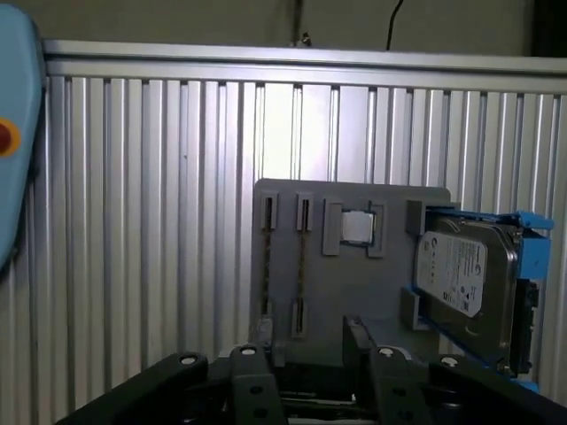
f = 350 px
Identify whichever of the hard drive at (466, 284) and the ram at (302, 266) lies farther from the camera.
the ram
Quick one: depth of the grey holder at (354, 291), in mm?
370 mm
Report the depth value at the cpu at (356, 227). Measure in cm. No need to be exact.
36 cm
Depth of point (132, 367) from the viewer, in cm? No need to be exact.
38 cm
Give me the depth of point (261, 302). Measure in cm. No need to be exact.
36 cm
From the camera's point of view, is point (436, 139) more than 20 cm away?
yes
